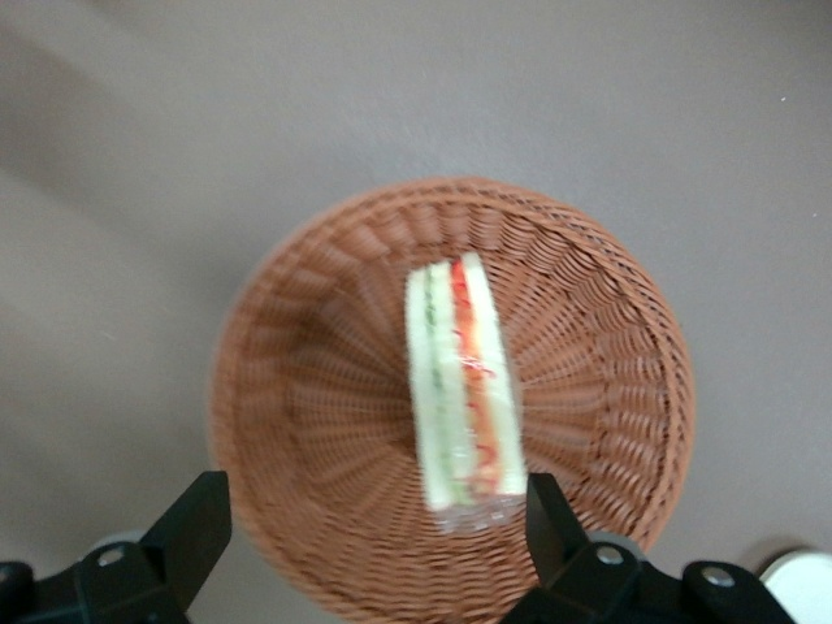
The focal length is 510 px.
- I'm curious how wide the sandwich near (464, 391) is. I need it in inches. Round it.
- about 2 in
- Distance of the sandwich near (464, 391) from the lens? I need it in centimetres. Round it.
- about 25 cm
